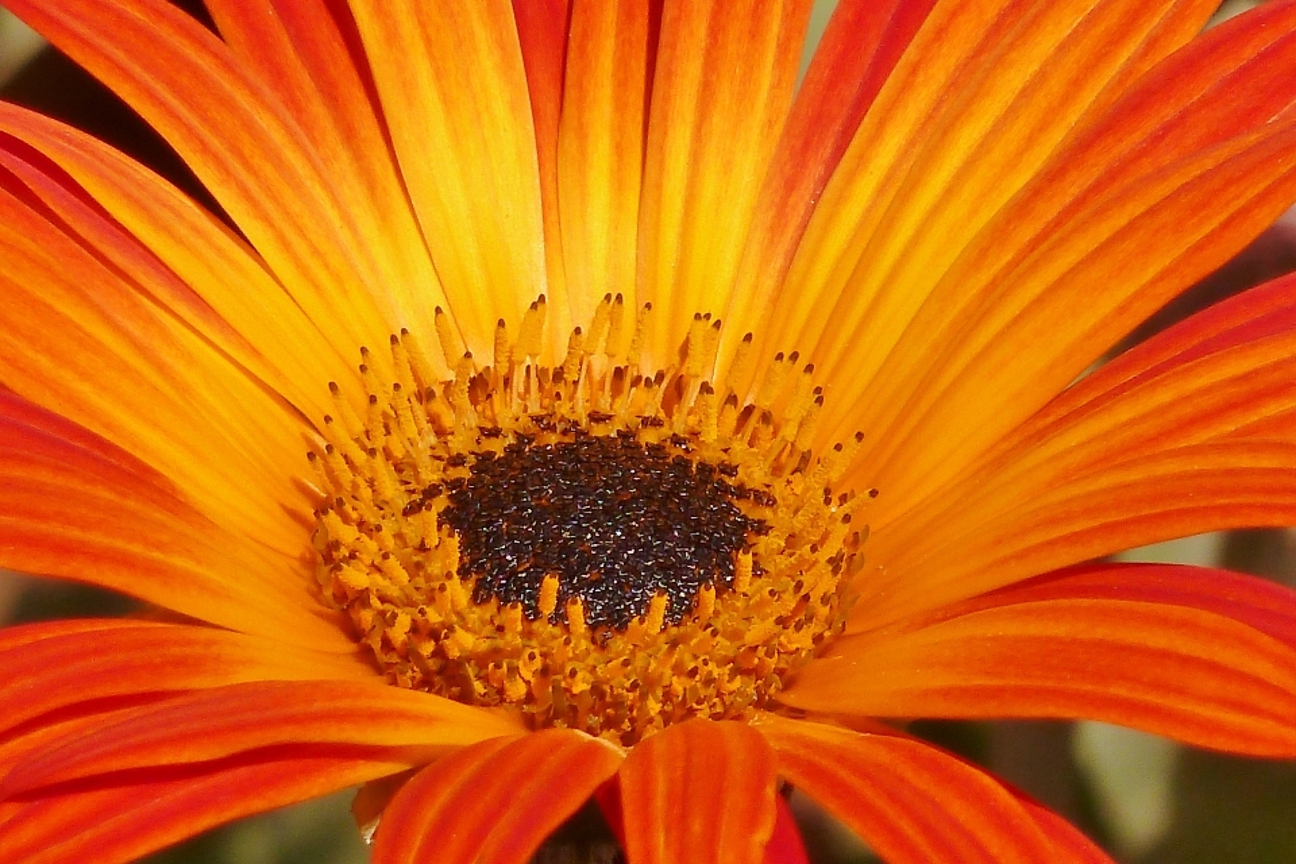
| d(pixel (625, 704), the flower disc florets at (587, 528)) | 0.9 centimetres |
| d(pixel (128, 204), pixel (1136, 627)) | 4.0 centimetres |
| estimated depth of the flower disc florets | 9.9 centimetres |
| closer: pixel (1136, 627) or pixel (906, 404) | pixel (1136, 627) |
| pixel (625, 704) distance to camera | 9.3 centimetres |
